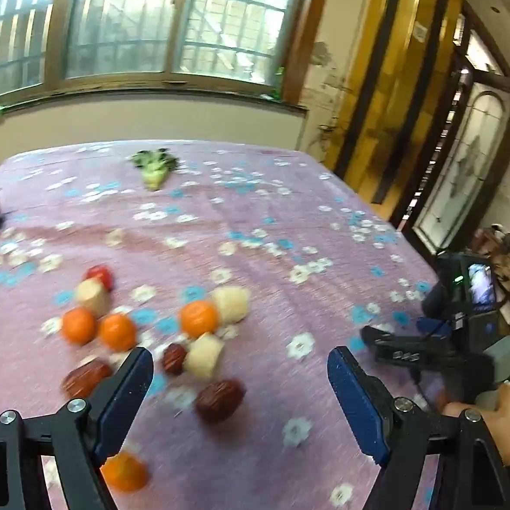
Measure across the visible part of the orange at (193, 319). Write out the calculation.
Real size ≈ 3.5 cm
Endpoints: (180, 324), (218, 312)
Size in pixels = sqrt((218 - 180)^2 + (324 - 312)^2) = 40 px
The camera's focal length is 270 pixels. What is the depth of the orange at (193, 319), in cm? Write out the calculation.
Distance = focal length * real size / size in pixels = 270 * 3.5 / 40 = 23.6 cm
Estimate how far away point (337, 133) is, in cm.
137.1
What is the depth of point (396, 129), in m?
1.097
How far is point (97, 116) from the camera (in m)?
0.980
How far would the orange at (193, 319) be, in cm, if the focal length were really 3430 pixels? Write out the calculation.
Distance = focal length * real size / size in pixels = 3430 * 3.5 / 40 = 300.1 cm
